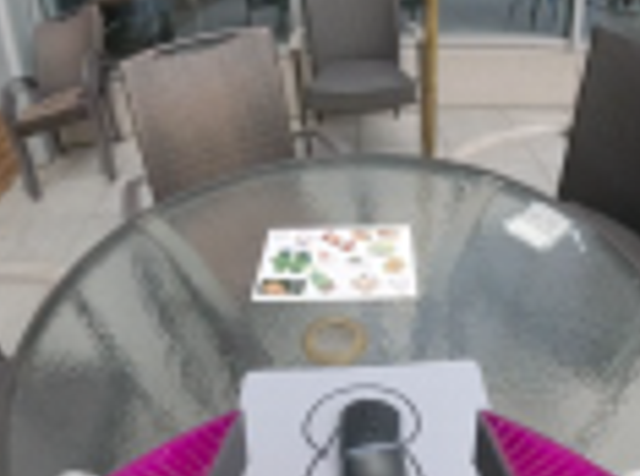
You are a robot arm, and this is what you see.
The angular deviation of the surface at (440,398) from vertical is 89°.
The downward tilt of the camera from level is 37°.
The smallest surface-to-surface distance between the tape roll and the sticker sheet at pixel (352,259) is 0.045 meters.
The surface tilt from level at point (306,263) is 1°.
